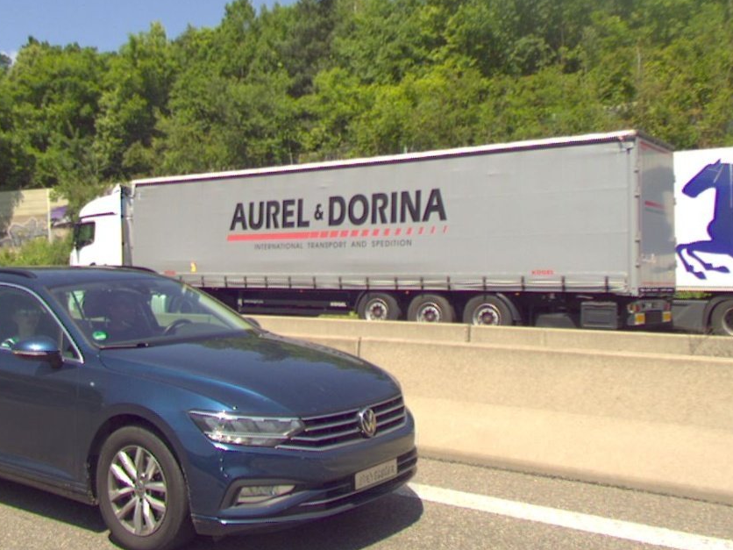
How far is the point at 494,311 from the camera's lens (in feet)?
60.4

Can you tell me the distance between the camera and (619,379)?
6.04 m

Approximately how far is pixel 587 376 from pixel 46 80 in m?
60.0

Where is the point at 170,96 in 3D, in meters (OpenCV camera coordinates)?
(-14.29, -12.69, 62.05)

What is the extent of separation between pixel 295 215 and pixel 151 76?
35710 mm

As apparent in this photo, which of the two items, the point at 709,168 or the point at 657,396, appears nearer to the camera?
the point at 657,396

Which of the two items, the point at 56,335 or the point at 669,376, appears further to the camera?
the point at 669,376

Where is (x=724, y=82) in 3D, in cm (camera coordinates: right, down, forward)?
(1346, -723, 3592)

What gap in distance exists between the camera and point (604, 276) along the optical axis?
17.2 metres

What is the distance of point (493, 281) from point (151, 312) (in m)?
12.6

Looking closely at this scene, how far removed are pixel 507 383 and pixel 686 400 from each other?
113 centimetres

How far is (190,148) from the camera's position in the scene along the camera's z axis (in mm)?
46012

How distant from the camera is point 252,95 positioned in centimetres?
4589

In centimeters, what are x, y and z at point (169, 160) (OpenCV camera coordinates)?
(-1073, -609, 4651)

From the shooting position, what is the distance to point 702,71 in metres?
35.7

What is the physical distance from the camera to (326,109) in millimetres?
43636

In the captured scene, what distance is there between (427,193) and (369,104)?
24782 millimetres

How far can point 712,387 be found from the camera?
5.75m

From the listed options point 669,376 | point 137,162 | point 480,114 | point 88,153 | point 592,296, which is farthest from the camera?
point 137,162

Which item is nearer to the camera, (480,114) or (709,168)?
(709,168)

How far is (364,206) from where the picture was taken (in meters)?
20.0

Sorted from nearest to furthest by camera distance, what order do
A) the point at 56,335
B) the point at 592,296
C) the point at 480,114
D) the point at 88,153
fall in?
the point at 56,335 → the point at 592,296 → the point at 480,114 → the point at 88,153

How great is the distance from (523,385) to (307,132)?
41.3m
